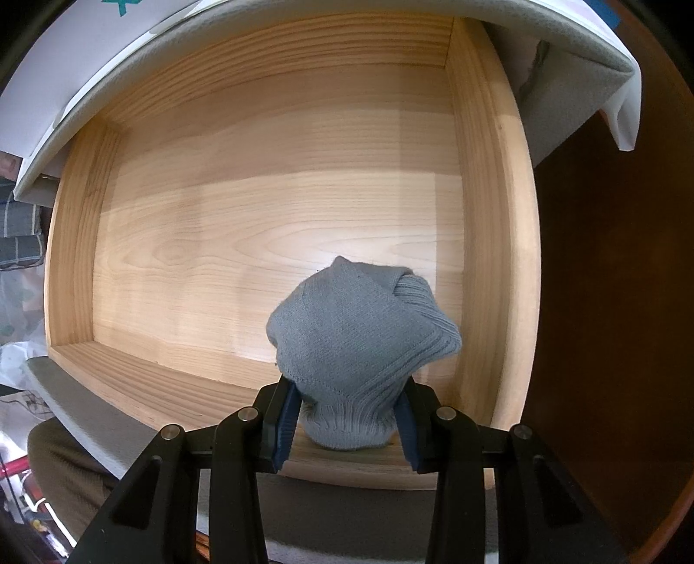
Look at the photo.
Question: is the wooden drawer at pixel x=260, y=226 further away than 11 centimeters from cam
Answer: yes

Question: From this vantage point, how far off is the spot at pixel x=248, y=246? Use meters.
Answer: Close to 0.19 meters.

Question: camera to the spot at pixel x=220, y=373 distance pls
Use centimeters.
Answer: I'd say 20 centimeters.

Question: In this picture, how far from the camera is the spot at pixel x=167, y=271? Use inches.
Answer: 8 inches.

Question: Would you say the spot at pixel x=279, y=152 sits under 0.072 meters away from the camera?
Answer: no

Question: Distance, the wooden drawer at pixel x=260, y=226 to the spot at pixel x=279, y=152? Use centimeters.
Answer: That's roughly 6 centimeters.

